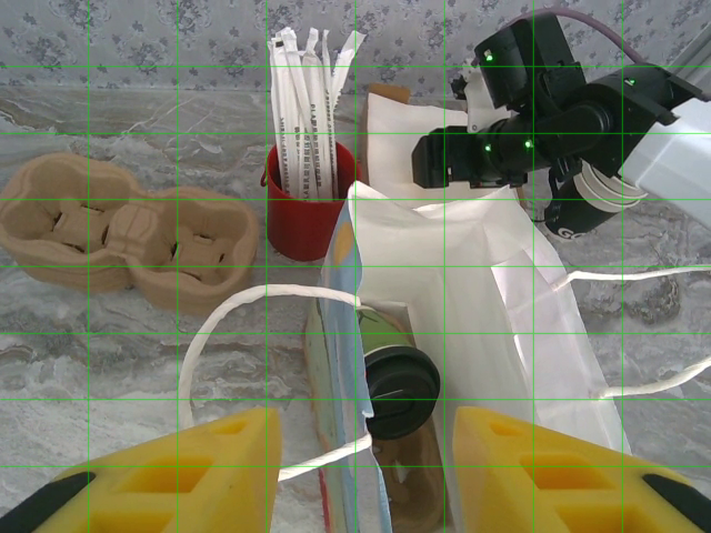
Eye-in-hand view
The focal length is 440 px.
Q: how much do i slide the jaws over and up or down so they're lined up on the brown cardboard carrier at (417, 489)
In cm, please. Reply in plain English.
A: For the TCP to aim directly at the brown cardboard carrier at (417, 489), the required in-plane correction is 5.0 cm to the right and 29.6 cm down.
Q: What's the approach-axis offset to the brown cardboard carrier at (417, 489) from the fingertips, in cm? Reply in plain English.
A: Counting only the direction the gripper points, the brown cardboard carrier at (417, 489) is ahead of the jaw tips by 21.3 cm.
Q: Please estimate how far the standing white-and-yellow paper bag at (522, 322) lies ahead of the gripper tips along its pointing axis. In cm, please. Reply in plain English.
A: Along the tool axis, the standing white-and-yellow paper bag at (522, 322) sits beyond the tool tip by 17.0 cm.
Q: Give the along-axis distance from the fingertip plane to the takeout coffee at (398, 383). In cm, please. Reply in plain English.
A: The fingertips would draw even with the takeout coffee at (398, 383) after a forward move of 20.4 cm.
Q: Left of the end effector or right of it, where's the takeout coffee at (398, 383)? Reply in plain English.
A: Relative to the end effector, the takeout coffee at (398, 383) falls on the right.
